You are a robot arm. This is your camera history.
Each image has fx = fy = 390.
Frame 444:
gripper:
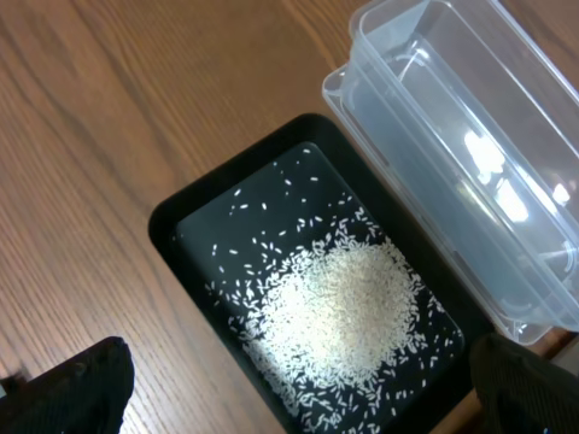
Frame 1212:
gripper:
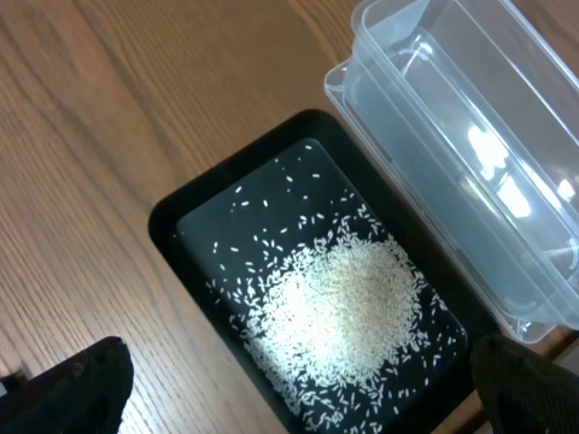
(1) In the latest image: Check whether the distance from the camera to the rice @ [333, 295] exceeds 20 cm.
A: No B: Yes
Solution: B
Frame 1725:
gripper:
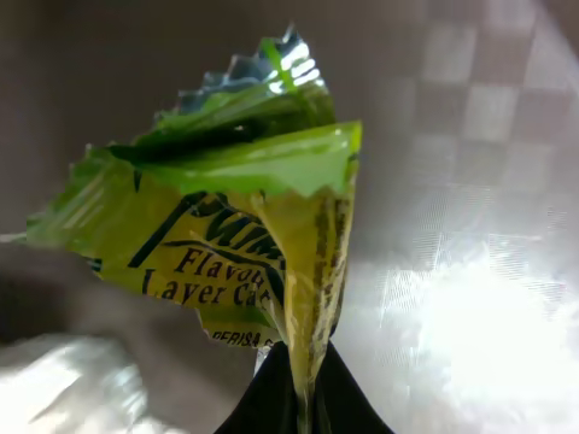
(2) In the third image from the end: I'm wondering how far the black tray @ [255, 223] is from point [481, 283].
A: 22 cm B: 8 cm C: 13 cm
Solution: A
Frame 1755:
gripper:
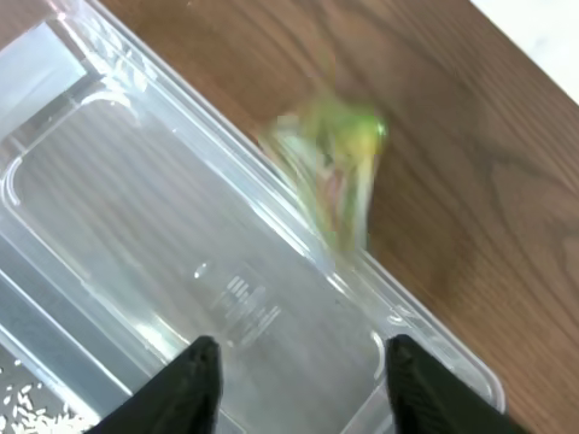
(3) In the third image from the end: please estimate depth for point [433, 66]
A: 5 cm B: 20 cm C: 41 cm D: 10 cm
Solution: C
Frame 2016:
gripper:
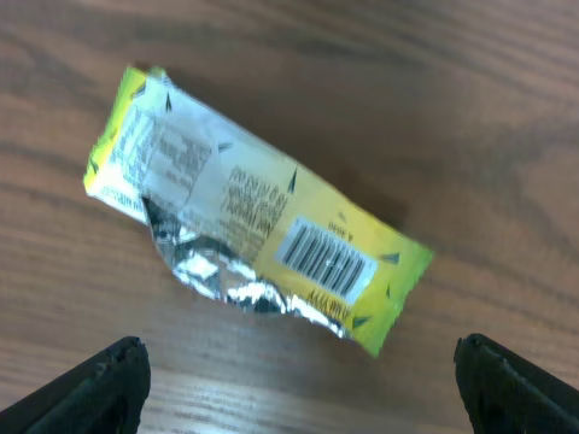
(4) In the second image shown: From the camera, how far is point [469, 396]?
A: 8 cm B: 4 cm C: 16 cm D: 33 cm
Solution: D
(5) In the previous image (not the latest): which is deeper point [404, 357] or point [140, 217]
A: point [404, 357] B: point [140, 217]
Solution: B
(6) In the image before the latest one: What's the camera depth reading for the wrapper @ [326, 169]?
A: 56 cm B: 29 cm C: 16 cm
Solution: B
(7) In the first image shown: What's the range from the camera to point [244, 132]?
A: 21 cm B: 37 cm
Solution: B
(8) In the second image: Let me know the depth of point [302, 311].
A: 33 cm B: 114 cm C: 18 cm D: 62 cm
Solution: A
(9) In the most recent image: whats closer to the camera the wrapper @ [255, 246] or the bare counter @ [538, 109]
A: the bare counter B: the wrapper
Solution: B
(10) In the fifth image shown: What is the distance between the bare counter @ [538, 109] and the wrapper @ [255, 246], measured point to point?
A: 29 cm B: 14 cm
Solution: B
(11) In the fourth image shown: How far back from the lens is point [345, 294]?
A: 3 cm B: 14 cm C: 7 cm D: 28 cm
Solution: D
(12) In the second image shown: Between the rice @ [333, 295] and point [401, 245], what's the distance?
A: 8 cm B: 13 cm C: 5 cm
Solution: A
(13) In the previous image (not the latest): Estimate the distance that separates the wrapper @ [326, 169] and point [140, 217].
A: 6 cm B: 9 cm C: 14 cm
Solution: C
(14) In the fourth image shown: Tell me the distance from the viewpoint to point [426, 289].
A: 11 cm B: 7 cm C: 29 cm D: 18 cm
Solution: C
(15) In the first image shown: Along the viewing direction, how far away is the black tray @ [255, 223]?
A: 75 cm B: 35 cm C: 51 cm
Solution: B
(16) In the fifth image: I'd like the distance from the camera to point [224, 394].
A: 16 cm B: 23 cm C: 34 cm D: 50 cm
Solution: A
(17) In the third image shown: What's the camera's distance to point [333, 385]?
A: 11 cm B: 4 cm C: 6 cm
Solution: C
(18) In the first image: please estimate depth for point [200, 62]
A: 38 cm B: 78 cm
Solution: A
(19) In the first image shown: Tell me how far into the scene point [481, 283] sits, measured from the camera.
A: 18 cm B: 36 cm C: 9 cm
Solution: B
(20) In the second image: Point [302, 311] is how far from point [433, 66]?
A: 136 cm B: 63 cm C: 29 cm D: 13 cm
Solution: C
